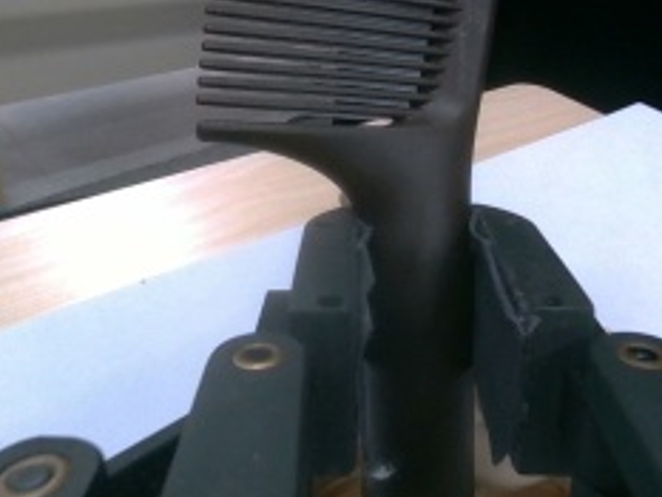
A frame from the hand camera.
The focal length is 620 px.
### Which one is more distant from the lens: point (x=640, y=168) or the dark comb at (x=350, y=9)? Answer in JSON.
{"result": "point (x=640, y=168)"}

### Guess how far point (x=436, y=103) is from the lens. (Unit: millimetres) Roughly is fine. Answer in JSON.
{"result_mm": 87}

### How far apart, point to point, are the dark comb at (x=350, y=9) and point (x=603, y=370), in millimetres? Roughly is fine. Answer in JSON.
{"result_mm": 58}

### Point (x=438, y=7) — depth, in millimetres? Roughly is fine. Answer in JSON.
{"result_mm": 88}

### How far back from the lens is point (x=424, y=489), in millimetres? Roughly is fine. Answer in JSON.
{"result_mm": 88}

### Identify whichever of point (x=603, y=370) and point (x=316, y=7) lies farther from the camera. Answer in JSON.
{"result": "point (x=316, y=7)"}

